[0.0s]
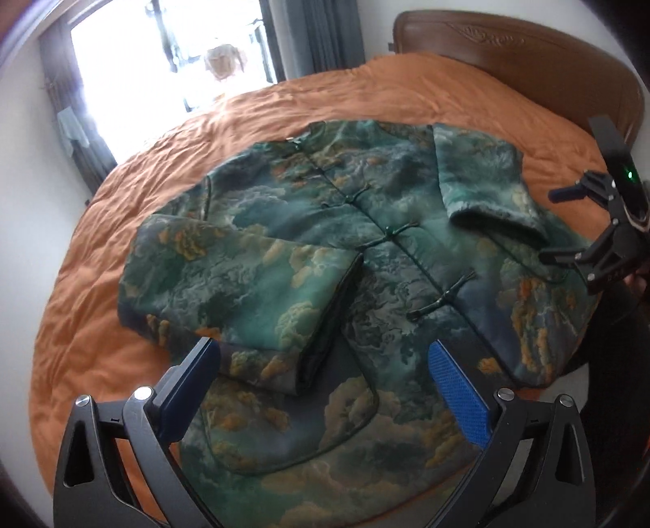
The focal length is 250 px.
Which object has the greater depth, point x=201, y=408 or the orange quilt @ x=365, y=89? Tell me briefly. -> The orange quilt @ x=365, y=89 is farther.
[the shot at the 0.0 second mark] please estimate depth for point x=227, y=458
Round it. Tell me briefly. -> The depth is 14 cm.
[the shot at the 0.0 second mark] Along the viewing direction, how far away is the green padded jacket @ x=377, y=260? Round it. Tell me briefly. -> Its depth is about 24 cm.
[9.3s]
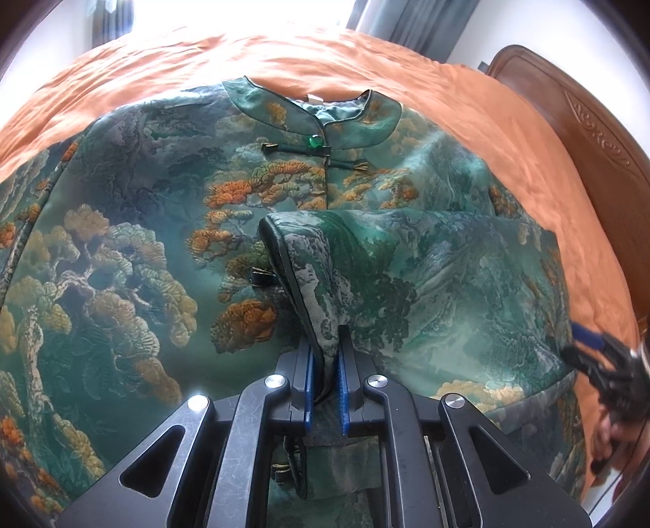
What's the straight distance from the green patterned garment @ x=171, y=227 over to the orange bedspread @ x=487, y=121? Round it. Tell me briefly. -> Looks like 79 cm.
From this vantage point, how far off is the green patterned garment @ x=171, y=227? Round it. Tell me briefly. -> Roughly 11 cm from the viewpoint.
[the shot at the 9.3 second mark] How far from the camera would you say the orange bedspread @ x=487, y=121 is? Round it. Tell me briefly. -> It's roughly 51 cm from the lens.
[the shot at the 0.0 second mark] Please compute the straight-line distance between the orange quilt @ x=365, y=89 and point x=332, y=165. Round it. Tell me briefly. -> About 76 cm apart.
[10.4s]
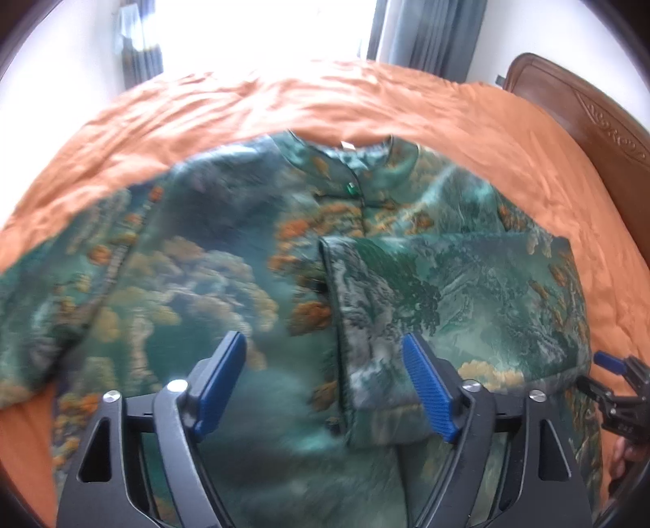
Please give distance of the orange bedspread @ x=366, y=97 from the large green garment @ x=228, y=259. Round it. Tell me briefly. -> It comes to 51 cm.
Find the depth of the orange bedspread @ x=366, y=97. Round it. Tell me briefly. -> Roughly 47 cm.
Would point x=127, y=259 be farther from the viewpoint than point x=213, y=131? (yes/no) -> No.
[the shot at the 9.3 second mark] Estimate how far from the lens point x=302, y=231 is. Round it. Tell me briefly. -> 10 cm from the camera.
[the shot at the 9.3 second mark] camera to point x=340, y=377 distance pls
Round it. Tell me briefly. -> That's 8 cm.
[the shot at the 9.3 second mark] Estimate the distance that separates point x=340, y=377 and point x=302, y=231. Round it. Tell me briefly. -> roughly 6 cm
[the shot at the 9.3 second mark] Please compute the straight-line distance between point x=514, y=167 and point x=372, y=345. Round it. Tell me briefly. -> My estimate is 53 cm.
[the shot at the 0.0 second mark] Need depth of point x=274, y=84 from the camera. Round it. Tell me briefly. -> About 120 cm from the camera.
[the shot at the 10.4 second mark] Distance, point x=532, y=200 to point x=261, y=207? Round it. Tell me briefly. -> It's about 48 cm.
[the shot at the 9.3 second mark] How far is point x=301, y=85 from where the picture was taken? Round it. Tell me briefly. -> Around 24 cm.
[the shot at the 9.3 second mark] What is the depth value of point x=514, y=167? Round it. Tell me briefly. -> The camera is 38 cm from point x=514, y=167.
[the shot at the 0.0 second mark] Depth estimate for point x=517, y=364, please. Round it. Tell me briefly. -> 14 cm.
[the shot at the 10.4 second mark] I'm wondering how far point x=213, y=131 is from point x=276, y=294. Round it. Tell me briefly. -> About 30 cm apart.
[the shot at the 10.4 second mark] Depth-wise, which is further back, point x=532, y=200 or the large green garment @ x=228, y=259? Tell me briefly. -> That's point x=532, y=200.
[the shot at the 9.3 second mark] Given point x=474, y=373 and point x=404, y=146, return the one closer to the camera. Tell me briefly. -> Point x=474, y=373 is closer.
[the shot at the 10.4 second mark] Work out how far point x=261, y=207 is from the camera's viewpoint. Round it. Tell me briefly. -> Roughly 20 cm.
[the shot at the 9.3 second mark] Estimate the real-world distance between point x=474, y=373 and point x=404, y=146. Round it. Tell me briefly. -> Roughly 18 cm.
